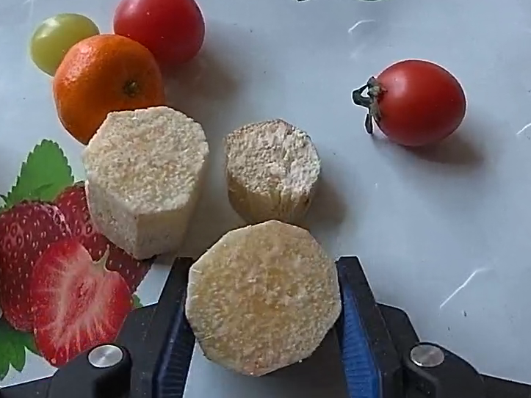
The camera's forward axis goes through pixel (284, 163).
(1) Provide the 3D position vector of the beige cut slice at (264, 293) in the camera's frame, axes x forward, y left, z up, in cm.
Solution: 10.0, 0.0, -3.2
